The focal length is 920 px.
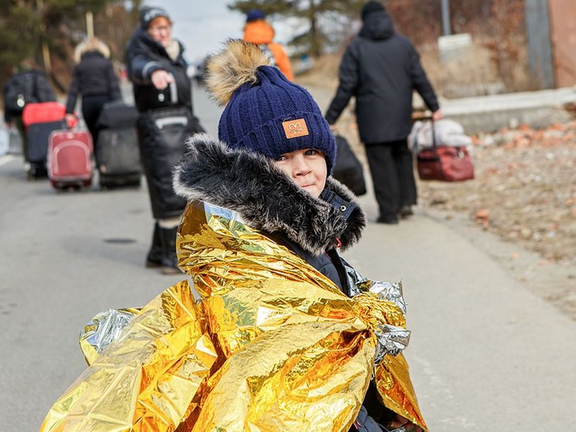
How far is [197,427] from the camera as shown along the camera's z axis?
2177mm

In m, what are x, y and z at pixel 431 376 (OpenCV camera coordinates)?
(0.74, 0.83, 4.76)

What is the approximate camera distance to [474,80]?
1716 cm

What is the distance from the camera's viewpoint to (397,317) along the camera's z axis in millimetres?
2506

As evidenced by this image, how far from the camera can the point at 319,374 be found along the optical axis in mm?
2259

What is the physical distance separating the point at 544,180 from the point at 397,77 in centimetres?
239

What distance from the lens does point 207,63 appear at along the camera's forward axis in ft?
9.71

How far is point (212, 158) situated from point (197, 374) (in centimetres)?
65

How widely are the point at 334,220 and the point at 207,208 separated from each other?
0.37m

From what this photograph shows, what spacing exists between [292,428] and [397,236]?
6.15 metres

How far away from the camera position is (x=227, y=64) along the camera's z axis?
2.78m

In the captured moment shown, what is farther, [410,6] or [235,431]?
[410,6]

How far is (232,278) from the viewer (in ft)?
7.88

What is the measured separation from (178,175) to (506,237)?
572cm

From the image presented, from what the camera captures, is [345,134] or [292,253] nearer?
[292,253]

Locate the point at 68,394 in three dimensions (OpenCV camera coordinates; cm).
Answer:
(-56, 46, 235)

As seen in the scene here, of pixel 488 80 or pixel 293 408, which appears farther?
pixel 488 80

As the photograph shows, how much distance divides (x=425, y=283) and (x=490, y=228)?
2.03m

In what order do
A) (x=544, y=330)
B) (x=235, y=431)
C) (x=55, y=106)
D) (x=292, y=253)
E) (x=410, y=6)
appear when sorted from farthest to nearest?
(x=410, y=6)
(x=55, y=106)
(x=544, y=330)
(x=292, y=253)
(x=235, y=431)

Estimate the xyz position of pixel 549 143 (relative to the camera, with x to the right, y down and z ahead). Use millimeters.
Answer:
(3495, -974, 12290)

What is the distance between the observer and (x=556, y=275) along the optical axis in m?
6.57

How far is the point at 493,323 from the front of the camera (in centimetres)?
558

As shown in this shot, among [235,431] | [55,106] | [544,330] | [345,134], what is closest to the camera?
[235,431]
